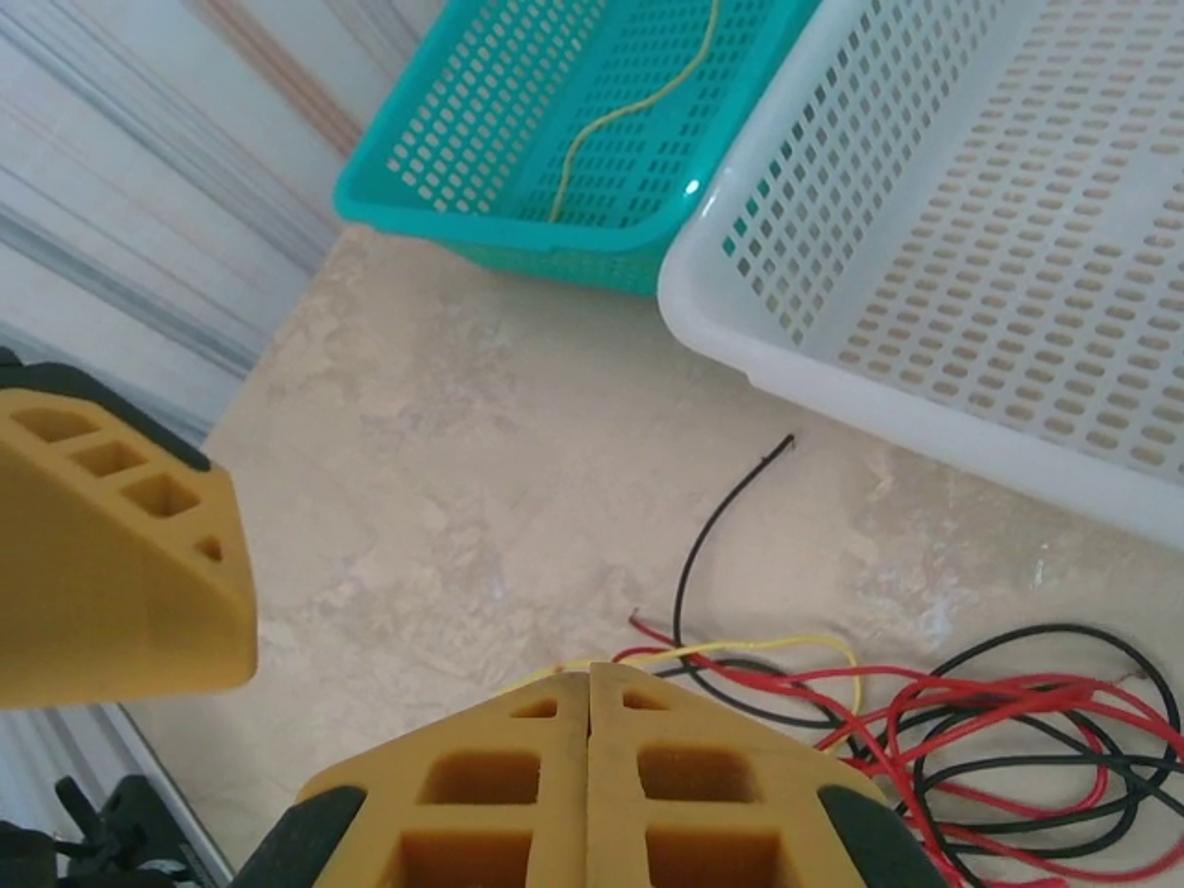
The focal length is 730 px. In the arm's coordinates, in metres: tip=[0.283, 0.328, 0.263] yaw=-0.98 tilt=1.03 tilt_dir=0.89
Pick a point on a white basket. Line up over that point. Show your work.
White basket: at (931, 250)
Where the gripper would land: (868, 789)
Error right in the picture ≈ 0.072 m
Error up in the picture ≈ 0.241 m
Picture right, in the arm's axes = (cos(yaw), sin(yaw)) = (cos(-0.98), sin(-0.98)) = (0.557, -0.830)
Picture up, in the arm's axes = (-sin(yaw), cos(yaw)) = (0.830, 0.557)
Move = error right · picture right + error up · picture up = 0.072 · (0.557, -0.830) + 0.241 · (0.830, 0.557) = (0.240, 0.074) m
Goal = tip + move = (0.283, 0.328) + (0.240, 0.074) = (0.523, 0.402) m
Length of the move = √(0.240² + 0.074²) = 0.251 m
Lined up before moving (within 0.02 m)? 0.251 ≥ 0.02, so no
